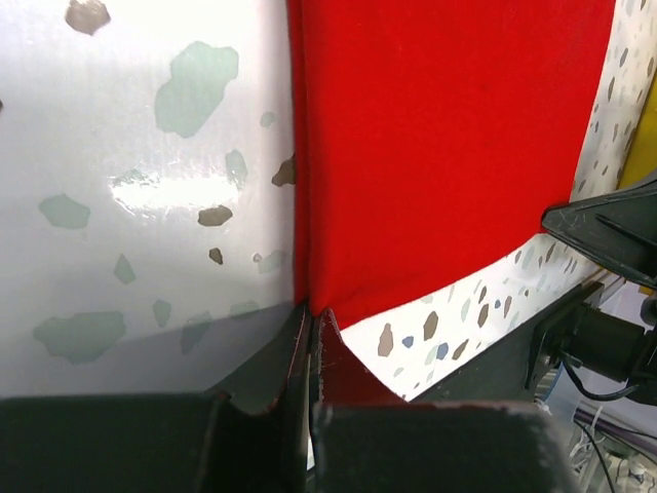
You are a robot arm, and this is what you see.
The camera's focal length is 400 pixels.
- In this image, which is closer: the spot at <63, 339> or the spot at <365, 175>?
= spot at <63, 339>
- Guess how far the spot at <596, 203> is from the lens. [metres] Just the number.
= 0.269
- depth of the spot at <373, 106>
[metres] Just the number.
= 0.132
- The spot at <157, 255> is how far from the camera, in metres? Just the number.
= 0.106
